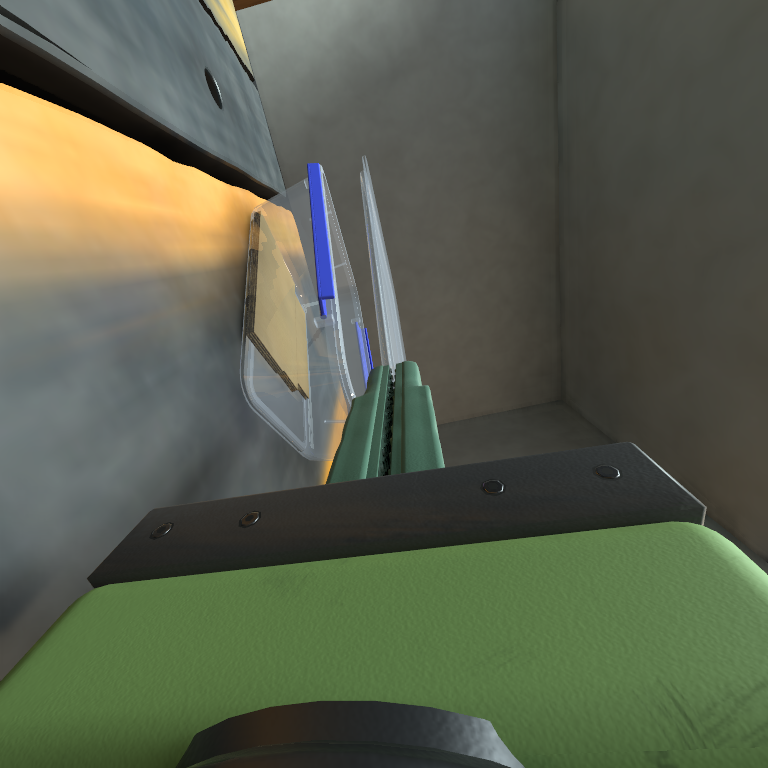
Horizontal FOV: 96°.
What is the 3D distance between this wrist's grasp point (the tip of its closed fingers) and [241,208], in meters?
0.233

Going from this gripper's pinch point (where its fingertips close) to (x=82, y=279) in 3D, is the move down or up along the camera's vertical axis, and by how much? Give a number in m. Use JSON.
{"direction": "up", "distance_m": 0.037}

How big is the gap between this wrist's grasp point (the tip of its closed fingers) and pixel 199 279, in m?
0.133

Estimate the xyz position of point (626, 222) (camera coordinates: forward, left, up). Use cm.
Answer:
(297.8, -211.7, 141.0)

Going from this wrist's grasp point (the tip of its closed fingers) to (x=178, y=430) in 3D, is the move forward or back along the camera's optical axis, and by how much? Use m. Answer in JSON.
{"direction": "back", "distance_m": 0.030}

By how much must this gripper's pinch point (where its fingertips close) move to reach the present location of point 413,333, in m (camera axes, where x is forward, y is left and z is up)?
(4.236, -0.375, 0.655)

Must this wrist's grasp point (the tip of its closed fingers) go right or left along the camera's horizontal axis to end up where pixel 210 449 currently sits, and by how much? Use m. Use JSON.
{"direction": "left", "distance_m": 0.097}

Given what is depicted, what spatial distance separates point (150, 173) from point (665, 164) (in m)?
3.514

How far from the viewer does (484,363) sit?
15.155ft

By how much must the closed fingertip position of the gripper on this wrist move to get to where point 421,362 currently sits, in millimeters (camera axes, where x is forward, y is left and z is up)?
(4389, -496, 288)

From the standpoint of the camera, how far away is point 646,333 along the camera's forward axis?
301.8cm

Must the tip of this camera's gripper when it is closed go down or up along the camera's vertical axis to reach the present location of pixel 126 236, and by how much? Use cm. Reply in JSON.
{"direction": "up", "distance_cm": 6.4}

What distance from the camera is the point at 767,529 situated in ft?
7.581

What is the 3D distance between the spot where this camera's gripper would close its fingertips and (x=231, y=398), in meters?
0.105

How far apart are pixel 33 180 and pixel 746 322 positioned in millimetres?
3187

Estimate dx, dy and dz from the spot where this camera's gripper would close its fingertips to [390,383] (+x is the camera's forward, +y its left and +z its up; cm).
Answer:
(-2.2, 0.4, 0.0)

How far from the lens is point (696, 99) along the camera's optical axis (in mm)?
2182

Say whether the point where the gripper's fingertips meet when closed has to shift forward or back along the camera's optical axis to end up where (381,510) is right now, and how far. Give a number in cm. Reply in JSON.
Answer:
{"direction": "back", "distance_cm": 11.9}

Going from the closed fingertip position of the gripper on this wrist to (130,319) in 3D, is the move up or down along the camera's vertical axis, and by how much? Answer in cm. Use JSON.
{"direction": "up", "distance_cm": 2.7}

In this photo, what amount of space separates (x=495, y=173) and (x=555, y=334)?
2.101 metres
